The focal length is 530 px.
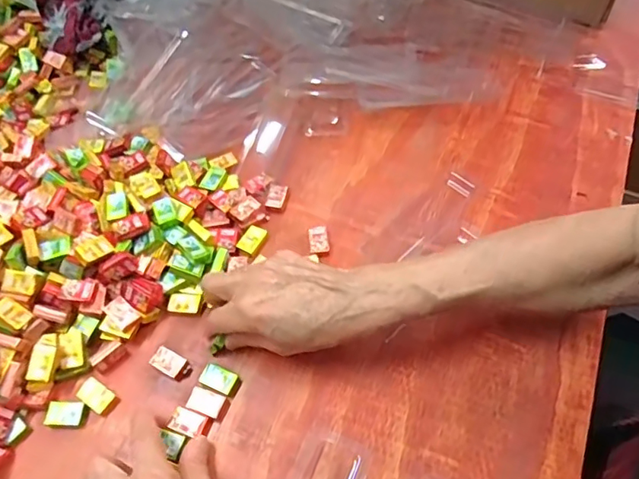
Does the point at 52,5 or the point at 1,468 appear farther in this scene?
the point at 52,5

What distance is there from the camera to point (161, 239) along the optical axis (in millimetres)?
434

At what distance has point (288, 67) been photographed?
1.802 ft

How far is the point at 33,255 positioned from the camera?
41.4 centimetres

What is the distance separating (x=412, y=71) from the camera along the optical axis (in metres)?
0.534

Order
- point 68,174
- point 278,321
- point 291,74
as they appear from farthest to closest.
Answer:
point 291,74
point 68,174
point 278,321

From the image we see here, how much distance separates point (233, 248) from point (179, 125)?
0.156 m

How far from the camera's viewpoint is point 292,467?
358 mm

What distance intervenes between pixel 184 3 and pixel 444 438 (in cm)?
52.5

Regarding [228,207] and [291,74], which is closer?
[228,207]

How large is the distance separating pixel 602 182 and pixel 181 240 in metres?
0.381

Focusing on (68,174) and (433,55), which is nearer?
(68,174)

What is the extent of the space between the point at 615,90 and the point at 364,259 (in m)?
0.340

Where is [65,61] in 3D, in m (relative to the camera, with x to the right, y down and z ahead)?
(-0.281, -0.196, 0.581)

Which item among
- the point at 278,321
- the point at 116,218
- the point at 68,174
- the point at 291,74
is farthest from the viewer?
the point at 291,74

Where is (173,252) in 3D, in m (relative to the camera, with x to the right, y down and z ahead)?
(-0.122, 0.011, 0.437)

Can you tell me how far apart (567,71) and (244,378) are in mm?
464

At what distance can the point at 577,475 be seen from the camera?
348 millimetres

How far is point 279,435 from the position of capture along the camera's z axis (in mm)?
373

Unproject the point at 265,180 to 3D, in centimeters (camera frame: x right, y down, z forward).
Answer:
(-5.0, -5.6, 49.5)

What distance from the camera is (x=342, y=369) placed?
397 millimetres

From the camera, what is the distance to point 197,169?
498mm

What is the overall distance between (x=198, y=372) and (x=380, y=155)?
0.263m
